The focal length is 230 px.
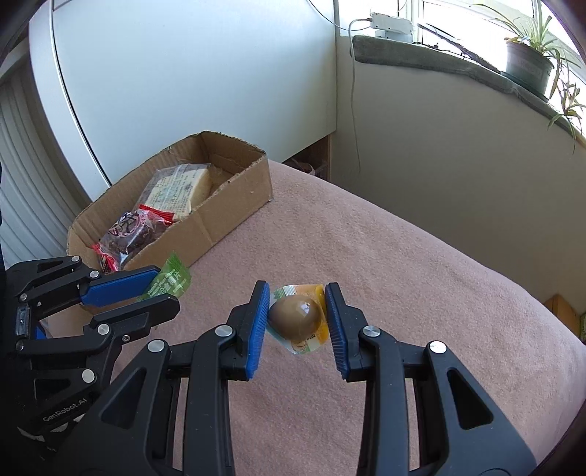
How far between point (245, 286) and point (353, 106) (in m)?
0.58

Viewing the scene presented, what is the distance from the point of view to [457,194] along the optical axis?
47.4 centimetres

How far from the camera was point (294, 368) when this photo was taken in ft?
0.50

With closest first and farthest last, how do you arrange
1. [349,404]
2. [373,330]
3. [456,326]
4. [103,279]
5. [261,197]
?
[373,330] → [103,279] → [349,404] → [456,326] → [261,197]

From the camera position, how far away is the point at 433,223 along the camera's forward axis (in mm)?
579

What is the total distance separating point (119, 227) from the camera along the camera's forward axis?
16.4cm

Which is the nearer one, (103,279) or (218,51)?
(103,279)

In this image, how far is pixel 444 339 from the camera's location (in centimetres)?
14.8

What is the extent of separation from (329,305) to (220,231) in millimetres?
164

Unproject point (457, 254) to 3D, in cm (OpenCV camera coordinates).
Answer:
(18.2, 2.6, 20.3)

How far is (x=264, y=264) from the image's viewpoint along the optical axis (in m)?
0.22

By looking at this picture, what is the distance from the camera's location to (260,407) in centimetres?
13.2

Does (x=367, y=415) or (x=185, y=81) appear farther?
(x=185, y=81)

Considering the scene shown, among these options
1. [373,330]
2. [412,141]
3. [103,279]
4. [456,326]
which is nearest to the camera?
[373,330]

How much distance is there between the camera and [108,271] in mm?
149

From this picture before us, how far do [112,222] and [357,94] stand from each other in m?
0.63

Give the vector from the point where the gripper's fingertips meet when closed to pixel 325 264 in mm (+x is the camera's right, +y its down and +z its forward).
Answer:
(28, -5, 83)

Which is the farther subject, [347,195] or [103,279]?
[347,195]

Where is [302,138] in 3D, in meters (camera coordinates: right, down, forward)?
(0.023, -0.253, 0.579)

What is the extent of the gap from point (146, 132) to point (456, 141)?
0.64m

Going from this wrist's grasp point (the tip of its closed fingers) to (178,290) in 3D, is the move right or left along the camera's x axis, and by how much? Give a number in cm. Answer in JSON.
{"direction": "left", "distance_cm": 7.1}

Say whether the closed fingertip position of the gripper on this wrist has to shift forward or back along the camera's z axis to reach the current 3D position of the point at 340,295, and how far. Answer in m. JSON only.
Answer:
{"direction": "back", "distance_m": 0.026}

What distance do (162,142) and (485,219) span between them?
748mm

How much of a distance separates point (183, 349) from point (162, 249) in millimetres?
134

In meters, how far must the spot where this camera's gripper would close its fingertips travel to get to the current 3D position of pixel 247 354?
0.06

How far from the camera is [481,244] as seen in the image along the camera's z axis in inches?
18.96

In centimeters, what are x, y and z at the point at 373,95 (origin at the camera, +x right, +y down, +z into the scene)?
(20.8, -35.9, 49.1)
